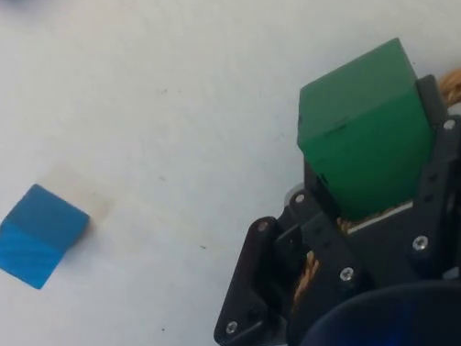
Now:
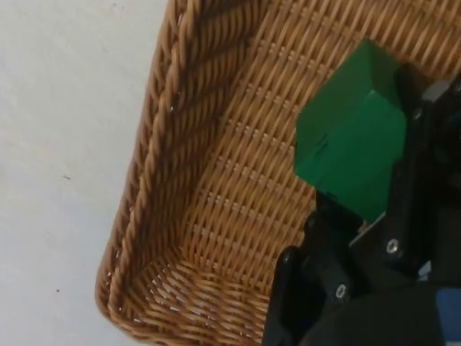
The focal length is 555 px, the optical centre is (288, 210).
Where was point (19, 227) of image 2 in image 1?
[145, 280]
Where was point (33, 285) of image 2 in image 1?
[141, 325]
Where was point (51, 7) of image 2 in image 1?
[229, 131]
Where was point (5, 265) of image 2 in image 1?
[121, 308]
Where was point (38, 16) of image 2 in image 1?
[216, 135]
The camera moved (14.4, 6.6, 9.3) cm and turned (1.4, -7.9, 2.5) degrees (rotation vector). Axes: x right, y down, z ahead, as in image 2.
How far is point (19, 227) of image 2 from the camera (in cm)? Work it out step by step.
Match in image 1: (145, 280)
Lens distortion: small
Without the rotation = (145, 280) rotated by (-1.4, 7.9, -2.5) degrees = (227, 296)
Parallax in x = 227 − 19 = 208 px
Pixels from centre = 227 − 288 = -61 px
Depth = (focal length × move right − pixels from centre × move ahead) / parallax = (555 × 14.4 − (-61) × 9.3) / 208 = (7992 − (-567.3)) / 208 = 8559.3 / 208 = 41.2 cm
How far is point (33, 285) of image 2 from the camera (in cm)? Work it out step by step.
Match in image 1: (141, 325)
Lens distortion: small
Without the rotation = (141, 325) rotated by (-1.4, 7.9, -2.5) degrees = (225, 341)
Parallax in x = 225 − 33 = 192 px
Pixels from centre = 225 − 288 = -63 px
Depth = (focal length × move right − pixels from centre × move ahead) / parallax = (555 × 14.4 − (-63) × 9.3) / 192 = (7992 − (-585.9)) / 192 = 8577.9 / 192 = 44.7 cm
